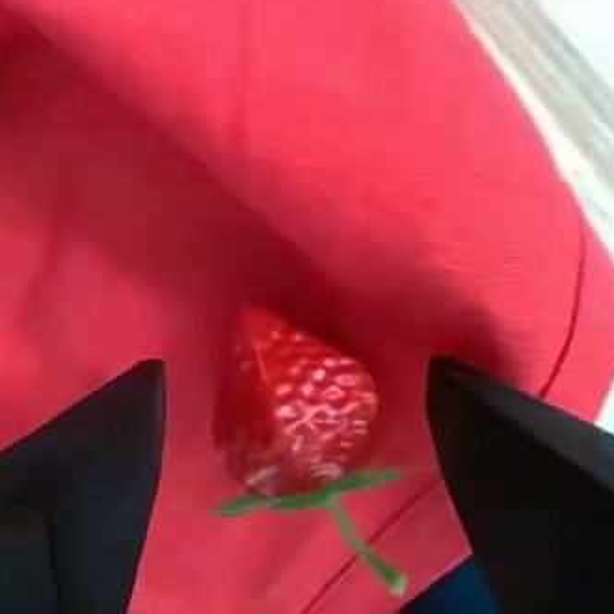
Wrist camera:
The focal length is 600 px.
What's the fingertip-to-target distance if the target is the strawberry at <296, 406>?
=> I'd put it at 1.1 cm.
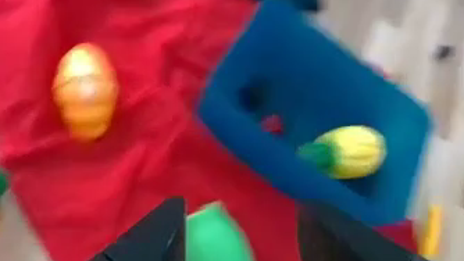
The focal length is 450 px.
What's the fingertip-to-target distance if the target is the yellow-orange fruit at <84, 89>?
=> I'd put it at 24.6 cm.
